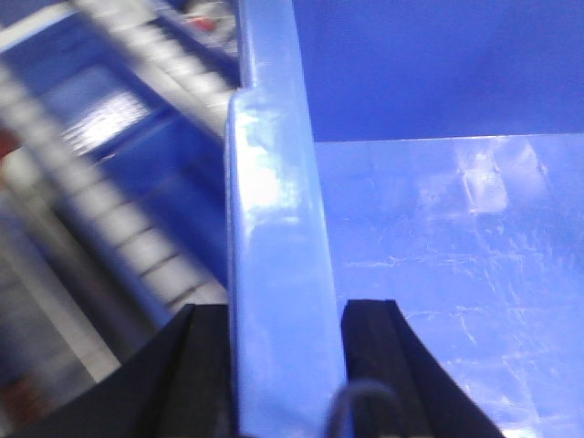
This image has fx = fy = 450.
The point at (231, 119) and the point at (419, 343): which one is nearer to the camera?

The point at (419, 343)

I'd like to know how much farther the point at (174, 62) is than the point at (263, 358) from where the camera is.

42.1 cm

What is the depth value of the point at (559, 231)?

30.8 cm

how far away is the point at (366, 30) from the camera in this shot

24.0 cm

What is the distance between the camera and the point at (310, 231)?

10.7 cm

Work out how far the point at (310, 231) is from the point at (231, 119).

4.0 cm

